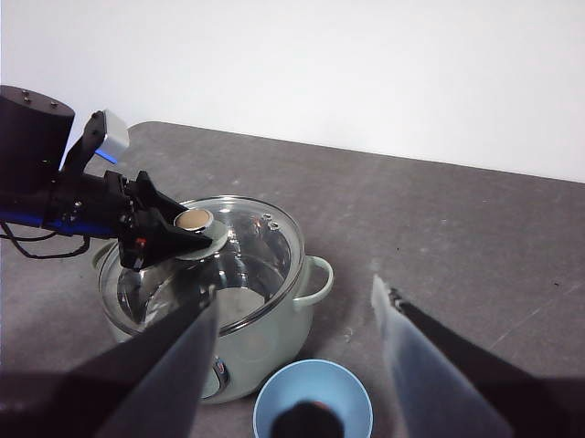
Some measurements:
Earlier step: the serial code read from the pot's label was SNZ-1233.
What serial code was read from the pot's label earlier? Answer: The serial code was SNZ-1233.
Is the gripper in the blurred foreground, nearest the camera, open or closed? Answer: It is open.
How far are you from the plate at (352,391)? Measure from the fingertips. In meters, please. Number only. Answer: 0.352
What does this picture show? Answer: It shows a black robot arm at the knob of a clear pot lid, with a light blue dish nearby on a dark surface.
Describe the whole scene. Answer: A pale pot with a clear lid stands on a dark grey surface, and a black robot arm reaches in from the left to the lid's knob. A light blue round dish sits in front of the pot, and blurred gripper fingers show at the near edge. Behind the surface is a plain, pale wall.
